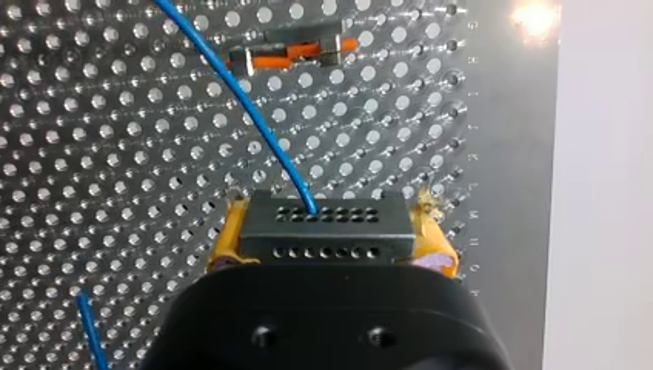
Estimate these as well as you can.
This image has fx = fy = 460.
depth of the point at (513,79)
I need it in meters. about 0.281m
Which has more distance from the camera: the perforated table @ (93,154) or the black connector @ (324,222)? the perforated table
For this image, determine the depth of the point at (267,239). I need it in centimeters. about 12.1cm
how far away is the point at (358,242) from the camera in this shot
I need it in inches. about 4.7in
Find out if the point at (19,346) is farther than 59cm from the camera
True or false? false
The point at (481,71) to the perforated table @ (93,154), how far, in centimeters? about 26.5cm
